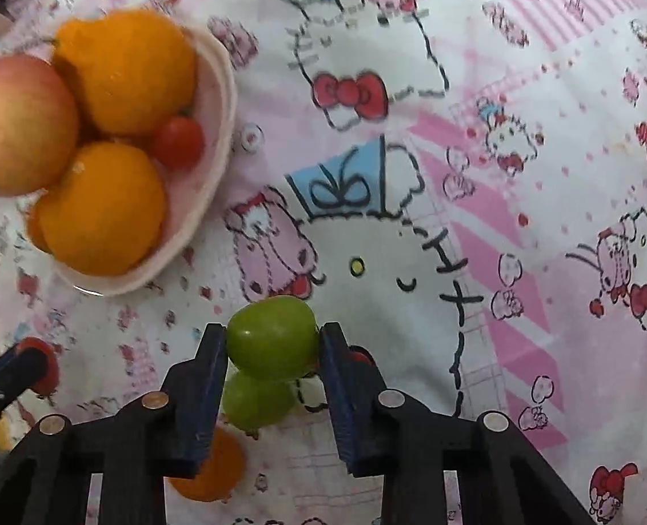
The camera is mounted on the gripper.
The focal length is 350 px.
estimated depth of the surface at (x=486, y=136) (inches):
5.7
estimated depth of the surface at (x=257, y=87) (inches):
7.4
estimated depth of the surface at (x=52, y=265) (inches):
9.2
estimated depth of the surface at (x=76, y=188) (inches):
5.7
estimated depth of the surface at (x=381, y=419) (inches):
3.0
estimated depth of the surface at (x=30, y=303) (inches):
9.5
